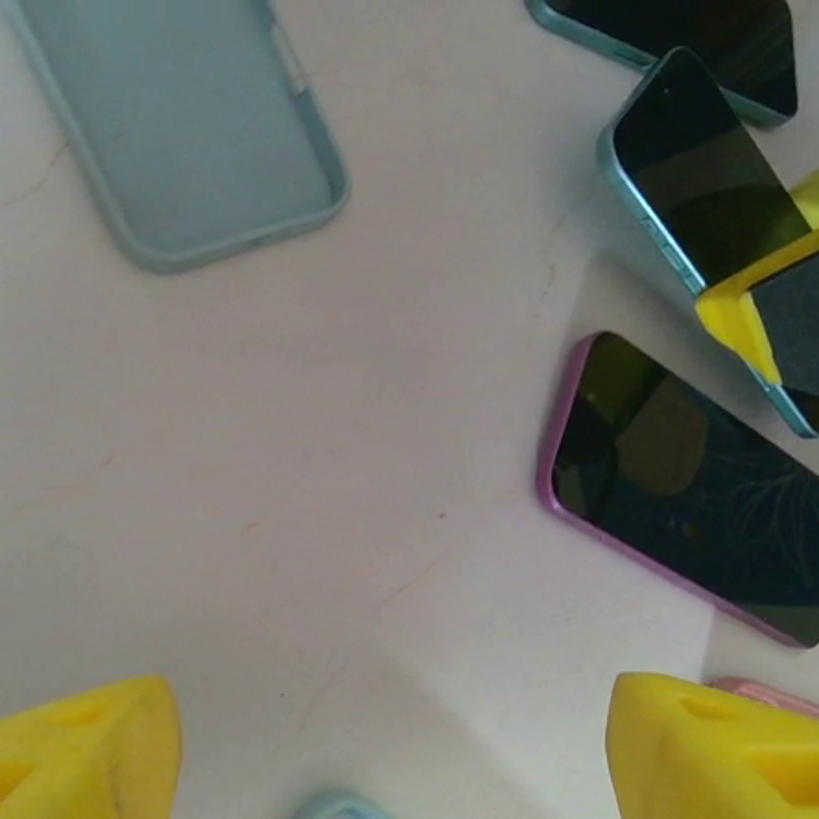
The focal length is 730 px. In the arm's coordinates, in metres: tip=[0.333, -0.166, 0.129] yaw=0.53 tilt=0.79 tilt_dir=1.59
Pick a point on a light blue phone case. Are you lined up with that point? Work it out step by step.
Light blue phone case: at (574, 32)
Going straight down, the gripper lands at: (207, 660)
Gap right in the picture ≈ 0.133 m
Gap up in the picture ≈ 0.235 m
Picture right, in the arm's axes = (cos(yaw), sin(yaw)) = (cos(0.53), sin(0.53)) = (0.863, 0.506)
Picture up, in the arm's axes = (-sin(yaw), cos(yaw)) = (-0.506, 0.863)
Move = gap right × picture right + gap up × picture up = 0.133 × (0.863, 0.506) + 0.235 × (-0.506, 0.863) = (-0.004, 0.270) m
New position = tip + move = (0.333, -0.166) + (-0.004, 0.270) = (0.329, 0.104) m
Distance to move = √((-0.004)² + 0.270²) = 0.270 m
Lined up (within 0.02 m)? 0.270 ≥ 0.02, so no
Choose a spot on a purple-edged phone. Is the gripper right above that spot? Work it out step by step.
Purple-edged phone: at (648, 465)
Going straight down, the gripper lands at: (207, 660)
Gap right in the picture ≈ 0.151 m
Gap up in the picture ≈ 0.061 m
Picture right, in the arm's axes = (cos(yaw), sin(yaw)) = (cos(0.53), sin(0.53)) = (0.863, 0.506)
Picture up, in the arm's axes = (-sin(yaw), cos(yaw)) = (-0.506, 0.863)
Move = gap right × picture right + gap up × picture up = 0.151 × (0.863, 0.506) + 0.061 × (-0.506, 0.863) = (0.099, 0.129) m
New position = tip + move = (0.333, -0.166) + (0.099, 0.129) = (0.432, -0.037) m
Distance to move = √(0.099² + 0.129²) = 0.163 m
Lined up (within 0.02 m)? 0.163 ≥ 0.02, so no
